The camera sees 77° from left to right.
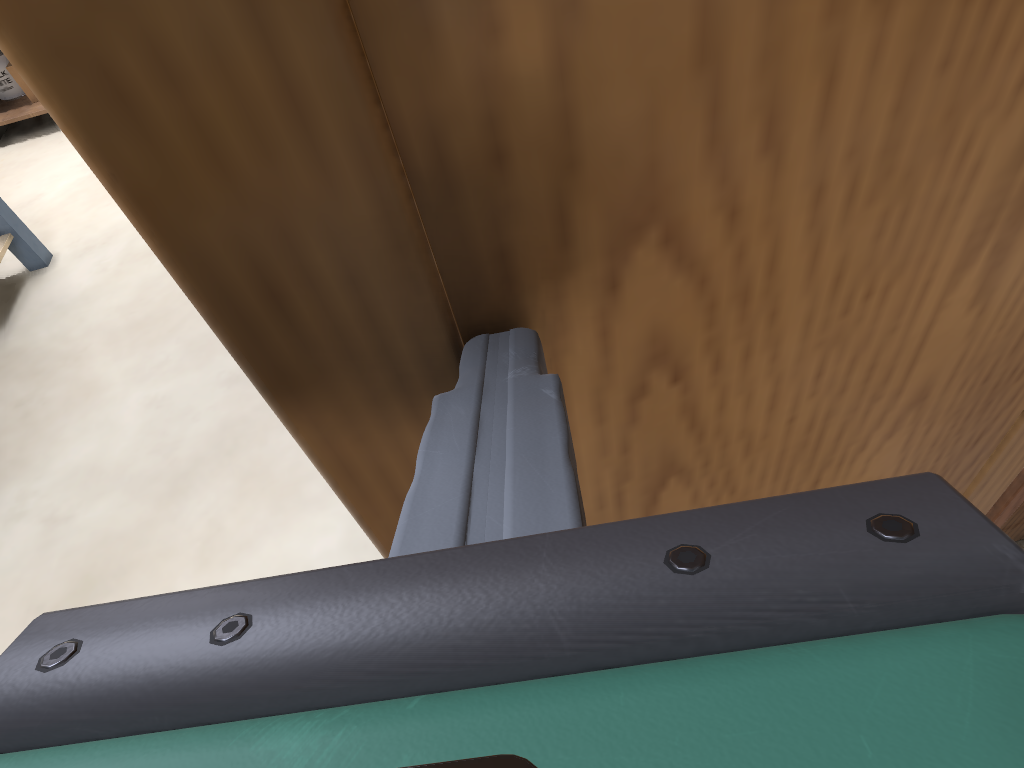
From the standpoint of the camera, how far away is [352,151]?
132mm

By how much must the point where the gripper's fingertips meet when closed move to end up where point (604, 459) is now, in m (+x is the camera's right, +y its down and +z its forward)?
(0.038, 0.034, 0.072)

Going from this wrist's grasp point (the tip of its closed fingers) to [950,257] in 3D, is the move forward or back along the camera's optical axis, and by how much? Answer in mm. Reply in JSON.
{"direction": "forward", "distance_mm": 67}

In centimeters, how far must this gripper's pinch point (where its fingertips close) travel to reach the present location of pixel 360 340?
4.3

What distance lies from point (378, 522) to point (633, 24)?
168 mm

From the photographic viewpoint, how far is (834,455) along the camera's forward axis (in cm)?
34.4

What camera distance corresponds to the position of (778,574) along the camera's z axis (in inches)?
2.46

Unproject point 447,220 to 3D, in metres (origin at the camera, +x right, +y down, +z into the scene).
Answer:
(-0.016, -0.039, 0.155)

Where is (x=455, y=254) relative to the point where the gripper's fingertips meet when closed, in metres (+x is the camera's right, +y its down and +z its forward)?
(-0.013, -0.029, -0.023)

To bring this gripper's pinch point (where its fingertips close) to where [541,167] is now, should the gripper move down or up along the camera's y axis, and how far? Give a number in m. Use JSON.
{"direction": "up", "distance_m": 0.048}

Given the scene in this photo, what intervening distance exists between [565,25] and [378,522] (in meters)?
0.163

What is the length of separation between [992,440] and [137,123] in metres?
0.505

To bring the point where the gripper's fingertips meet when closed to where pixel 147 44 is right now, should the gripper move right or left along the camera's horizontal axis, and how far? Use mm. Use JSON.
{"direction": "left", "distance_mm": 60}

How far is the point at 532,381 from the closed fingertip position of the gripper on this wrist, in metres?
0.043

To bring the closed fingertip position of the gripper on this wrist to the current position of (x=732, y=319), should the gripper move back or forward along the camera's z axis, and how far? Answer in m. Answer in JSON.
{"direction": "forward", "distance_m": 0.040}

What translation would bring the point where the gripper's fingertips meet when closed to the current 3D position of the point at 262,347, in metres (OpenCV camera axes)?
(-0.060, -0.005, -0.030)

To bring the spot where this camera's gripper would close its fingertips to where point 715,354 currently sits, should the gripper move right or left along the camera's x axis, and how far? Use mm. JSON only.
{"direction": "right", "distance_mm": 76}

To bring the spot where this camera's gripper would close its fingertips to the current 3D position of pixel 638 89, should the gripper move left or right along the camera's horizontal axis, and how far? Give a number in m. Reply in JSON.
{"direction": "right", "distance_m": 0.031}

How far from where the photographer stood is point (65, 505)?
5.221 ft

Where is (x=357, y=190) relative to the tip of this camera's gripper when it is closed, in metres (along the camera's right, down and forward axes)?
(-0.032, -0.038, -0.048)
